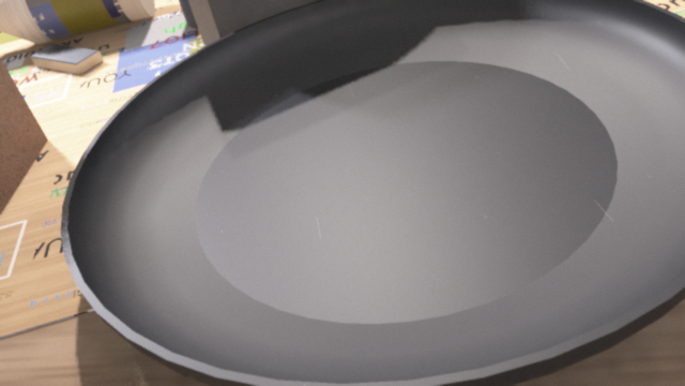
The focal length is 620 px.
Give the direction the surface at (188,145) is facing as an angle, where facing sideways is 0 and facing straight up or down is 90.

72°

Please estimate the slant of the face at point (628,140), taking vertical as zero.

75°

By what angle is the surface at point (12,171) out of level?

90°

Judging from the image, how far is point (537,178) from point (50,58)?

34.7 cm

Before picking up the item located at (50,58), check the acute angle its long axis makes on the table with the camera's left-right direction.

33°

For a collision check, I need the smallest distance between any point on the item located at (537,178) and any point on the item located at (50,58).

12.5 cm

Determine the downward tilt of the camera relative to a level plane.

37°

